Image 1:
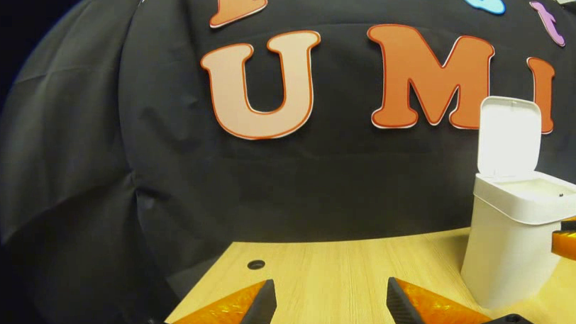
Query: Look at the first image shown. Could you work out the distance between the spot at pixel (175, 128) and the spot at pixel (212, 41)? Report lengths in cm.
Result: 22.3 cm.
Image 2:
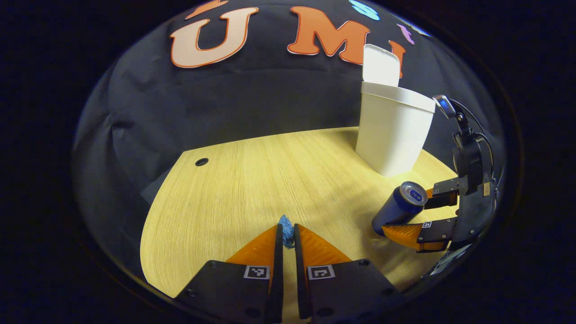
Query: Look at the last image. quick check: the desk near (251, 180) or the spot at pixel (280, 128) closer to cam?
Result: The desk near (251, 180).
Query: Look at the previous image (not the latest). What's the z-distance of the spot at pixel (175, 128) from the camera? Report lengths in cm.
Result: 44.8 cm.
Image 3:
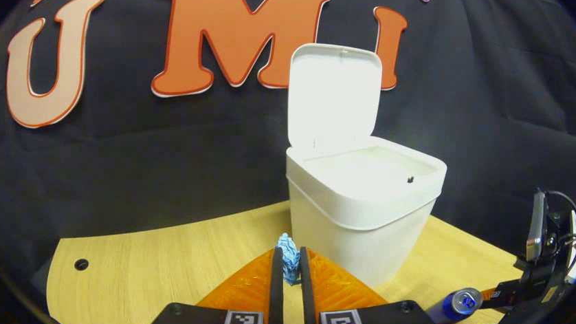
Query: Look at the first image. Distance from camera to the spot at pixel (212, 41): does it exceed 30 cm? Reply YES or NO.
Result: YES.
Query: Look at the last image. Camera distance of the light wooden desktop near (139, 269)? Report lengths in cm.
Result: 35.7 cm.
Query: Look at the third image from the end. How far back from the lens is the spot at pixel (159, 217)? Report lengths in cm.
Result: 46.3 cm.
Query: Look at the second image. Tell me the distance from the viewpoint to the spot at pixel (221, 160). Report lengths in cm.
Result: 43.6 cm.
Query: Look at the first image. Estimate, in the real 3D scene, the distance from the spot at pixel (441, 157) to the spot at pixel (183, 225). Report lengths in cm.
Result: 61.4 cm.
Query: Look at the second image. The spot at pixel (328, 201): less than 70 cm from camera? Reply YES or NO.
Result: YES.
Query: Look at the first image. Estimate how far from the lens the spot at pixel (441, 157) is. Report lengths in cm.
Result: 38.5 cm.
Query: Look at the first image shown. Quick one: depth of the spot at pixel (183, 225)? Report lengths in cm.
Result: 50.4 cm.
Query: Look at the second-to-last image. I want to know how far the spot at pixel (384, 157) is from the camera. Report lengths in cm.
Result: 33.4 cm.
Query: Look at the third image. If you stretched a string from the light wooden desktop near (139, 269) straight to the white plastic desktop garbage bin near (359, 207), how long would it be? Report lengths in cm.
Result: 48.8 cm.
